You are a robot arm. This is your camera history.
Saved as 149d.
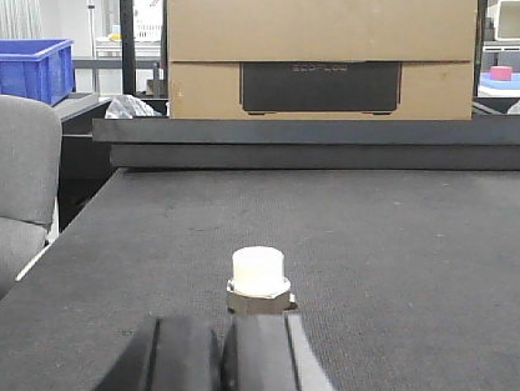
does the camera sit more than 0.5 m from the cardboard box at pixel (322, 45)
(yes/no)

yes

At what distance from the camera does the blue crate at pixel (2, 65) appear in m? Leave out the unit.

1.489

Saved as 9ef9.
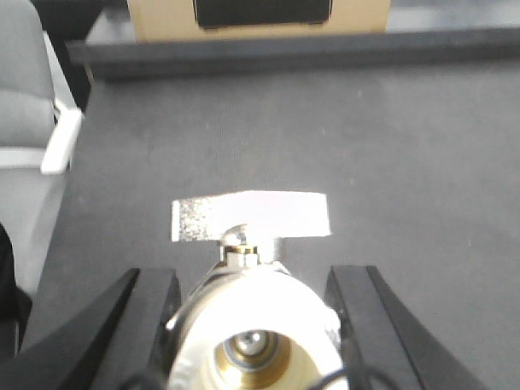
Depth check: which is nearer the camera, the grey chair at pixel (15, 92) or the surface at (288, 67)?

surface at (288, 67)

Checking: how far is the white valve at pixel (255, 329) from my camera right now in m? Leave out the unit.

0.102

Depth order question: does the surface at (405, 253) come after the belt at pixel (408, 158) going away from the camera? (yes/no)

no

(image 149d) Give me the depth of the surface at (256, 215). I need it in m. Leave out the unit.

0.742

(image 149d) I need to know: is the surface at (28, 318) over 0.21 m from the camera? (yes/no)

yes

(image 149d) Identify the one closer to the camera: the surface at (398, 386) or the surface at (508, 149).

surface at (398, 386)

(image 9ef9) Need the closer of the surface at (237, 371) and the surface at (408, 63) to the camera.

surface at (237, 371)

